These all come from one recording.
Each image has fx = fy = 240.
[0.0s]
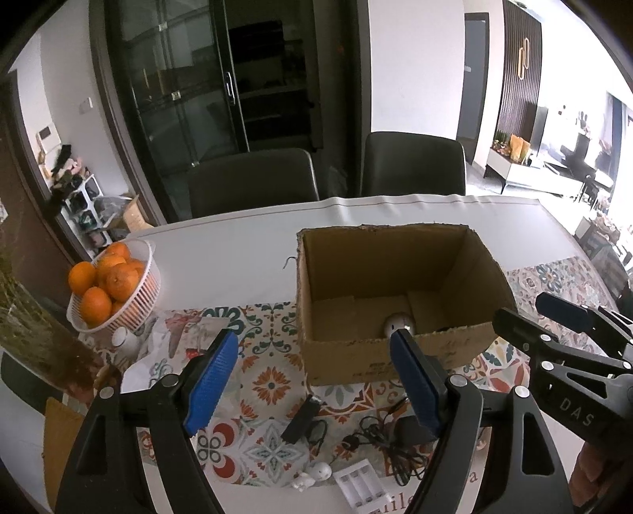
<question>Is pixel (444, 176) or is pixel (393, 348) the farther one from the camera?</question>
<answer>Pixel (444, 176).</answer>
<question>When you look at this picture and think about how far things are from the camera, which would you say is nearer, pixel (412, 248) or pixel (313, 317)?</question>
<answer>Pixel (412, 248).</answer>
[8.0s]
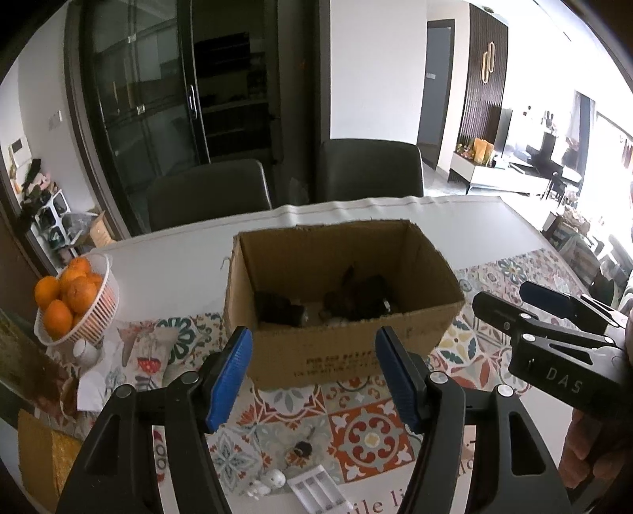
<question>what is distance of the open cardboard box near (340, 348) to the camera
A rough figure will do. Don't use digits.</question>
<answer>Nine inches.</answer>
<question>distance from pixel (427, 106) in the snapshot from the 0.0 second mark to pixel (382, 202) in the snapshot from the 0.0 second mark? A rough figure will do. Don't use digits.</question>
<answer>Forty-one inches.</answer>
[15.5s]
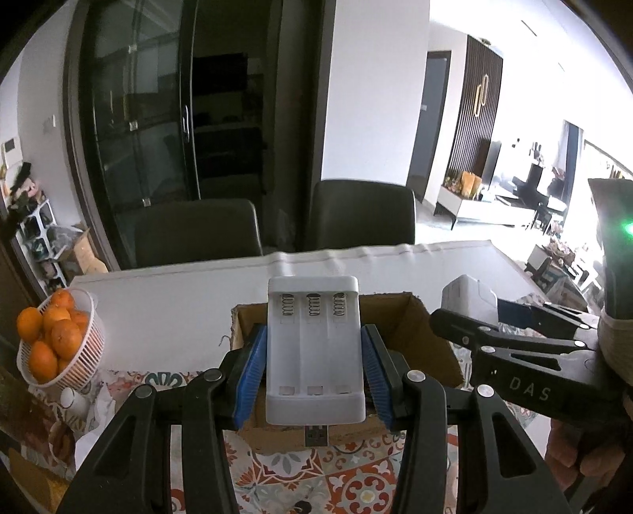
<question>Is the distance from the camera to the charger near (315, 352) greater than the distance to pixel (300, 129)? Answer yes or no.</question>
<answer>No.</answer>
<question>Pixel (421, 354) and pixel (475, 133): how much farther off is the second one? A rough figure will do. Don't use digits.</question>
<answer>Sixty-nine inches.</answer>
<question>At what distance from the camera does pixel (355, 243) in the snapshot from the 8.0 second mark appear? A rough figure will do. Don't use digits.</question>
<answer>Thirteen inches.</answer>
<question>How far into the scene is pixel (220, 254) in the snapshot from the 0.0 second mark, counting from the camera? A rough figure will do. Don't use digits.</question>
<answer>Twenty inches.</answer>
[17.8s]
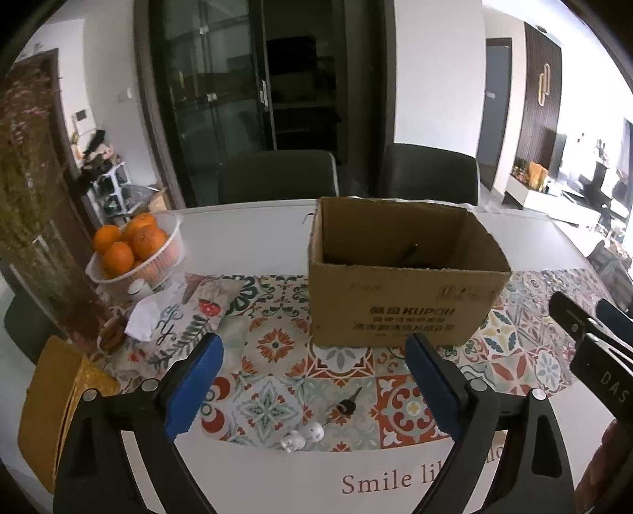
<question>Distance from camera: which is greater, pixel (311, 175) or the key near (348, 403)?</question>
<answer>Pixel (311, 175).</answer>
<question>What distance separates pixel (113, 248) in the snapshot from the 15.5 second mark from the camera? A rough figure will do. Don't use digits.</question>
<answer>Fifty-two inches.</answer>
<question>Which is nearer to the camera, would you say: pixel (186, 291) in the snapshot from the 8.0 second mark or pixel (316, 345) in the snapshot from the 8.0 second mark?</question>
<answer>Pixel (316, 345) in the snapshot from the 8.0 second mark.</answer>
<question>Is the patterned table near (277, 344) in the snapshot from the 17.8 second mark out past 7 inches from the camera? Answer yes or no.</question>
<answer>Yes.</answer>
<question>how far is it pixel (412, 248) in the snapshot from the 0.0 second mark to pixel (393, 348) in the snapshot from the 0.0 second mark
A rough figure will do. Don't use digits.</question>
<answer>Nine inches.</answer>
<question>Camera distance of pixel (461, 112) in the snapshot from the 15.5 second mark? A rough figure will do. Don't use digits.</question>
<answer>Seventy-three inches.</answer>
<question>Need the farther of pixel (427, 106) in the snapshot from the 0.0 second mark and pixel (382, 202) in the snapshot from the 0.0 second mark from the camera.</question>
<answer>Pixel (427, 106) in the snapshot from the 0.0 second mark.</answer>
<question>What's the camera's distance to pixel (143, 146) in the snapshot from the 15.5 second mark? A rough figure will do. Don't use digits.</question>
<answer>Forty inches.</answer>
